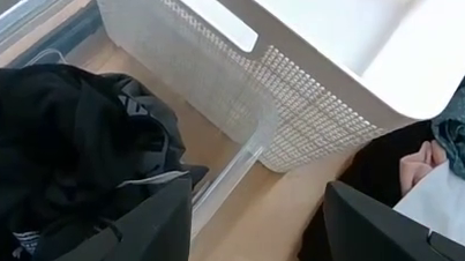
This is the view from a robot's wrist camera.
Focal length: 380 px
Input: Forward distance along the gripper's axis, fingertips to the crumpled black fabric garment at pixel x=29, y=177 (mm)?
Output: 93 millimeters
Input: what sideways move puts the gripper in line with the crumpled black fabric garment at pixel x=29, y=177 (mm)?
Output: left by 123 millimeters
